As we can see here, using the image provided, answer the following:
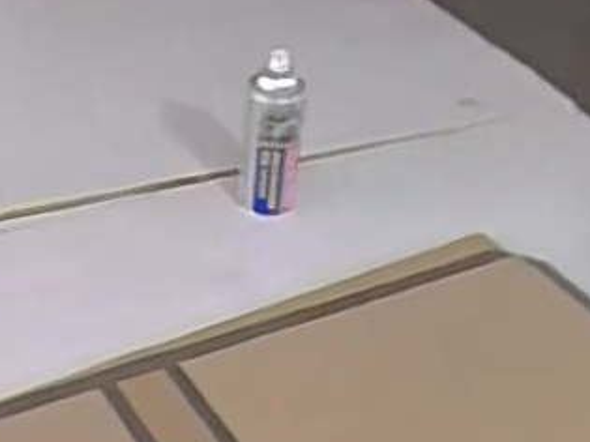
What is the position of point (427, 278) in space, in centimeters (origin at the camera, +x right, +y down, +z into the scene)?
(14.0, 6.0, 118.0)

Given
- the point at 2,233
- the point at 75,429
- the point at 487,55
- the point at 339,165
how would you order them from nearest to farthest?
the point at 75,429 → the point at 2,233 → the point at 339,165 → the point at 487,55

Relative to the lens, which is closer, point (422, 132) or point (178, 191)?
point (178, 191)

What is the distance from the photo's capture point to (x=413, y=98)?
1448mm

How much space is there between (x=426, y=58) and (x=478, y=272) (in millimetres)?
362

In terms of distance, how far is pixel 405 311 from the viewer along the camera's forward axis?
1.137m

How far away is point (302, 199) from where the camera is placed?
130.9 cm

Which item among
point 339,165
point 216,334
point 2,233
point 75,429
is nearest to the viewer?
point 75,429

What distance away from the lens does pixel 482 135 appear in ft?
4.822

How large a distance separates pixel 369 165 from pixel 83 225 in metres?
0.361

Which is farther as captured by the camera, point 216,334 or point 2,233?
point 2,233

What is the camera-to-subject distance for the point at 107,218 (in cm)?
124.7

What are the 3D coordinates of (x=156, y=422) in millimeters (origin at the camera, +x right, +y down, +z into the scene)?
(-124, 180, 986)

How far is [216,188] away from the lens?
50.31 inches

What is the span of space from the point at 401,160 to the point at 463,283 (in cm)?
25.5

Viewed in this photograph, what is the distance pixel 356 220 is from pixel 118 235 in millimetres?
273

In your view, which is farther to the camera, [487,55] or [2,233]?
[487,55]

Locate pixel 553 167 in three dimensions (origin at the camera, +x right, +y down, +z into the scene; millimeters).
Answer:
(328, -67, 1442)

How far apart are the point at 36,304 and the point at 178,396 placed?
271mm

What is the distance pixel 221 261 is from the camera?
123.4 centimetres

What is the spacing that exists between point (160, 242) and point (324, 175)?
230 millimetres

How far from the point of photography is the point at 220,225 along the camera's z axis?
4.098 feet

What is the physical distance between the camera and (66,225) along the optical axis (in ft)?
4.071
